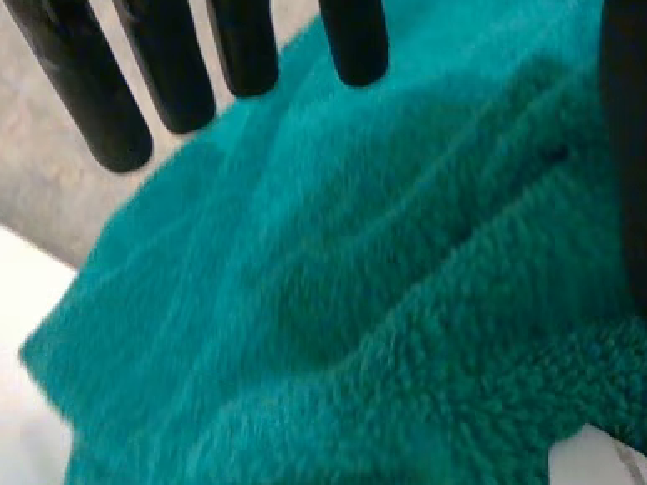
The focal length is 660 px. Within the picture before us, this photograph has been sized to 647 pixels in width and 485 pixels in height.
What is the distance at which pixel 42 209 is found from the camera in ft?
1.710

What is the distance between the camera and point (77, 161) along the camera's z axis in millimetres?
516

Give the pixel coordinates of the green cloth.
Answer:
[360, 388]

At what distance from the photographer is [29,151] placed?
504 millimetres

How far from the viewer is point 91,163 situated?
0.520m

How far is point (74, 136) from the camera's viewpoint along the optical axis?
50.9 centimetres

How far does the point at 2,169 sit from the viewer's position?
0.503m

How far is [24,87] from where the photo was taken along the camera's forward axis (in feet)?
1.603

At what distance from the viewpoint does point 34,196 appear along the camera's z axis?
1.693 feet
